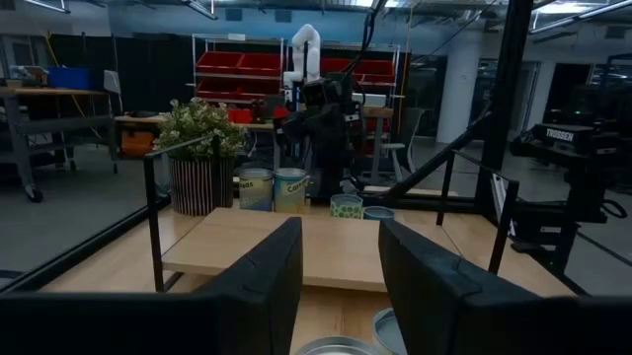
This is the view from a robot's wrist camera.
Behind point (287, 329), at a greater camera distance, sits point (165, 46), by 12.1 feet.
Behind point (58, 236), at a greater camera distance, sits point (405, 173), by 2.4 feet.
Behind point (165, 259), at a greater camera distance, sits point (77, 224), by 6.9 feet.
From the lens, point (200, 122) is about 2.0 feet away.
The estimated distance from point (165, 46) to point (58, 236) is 8.2 feet.
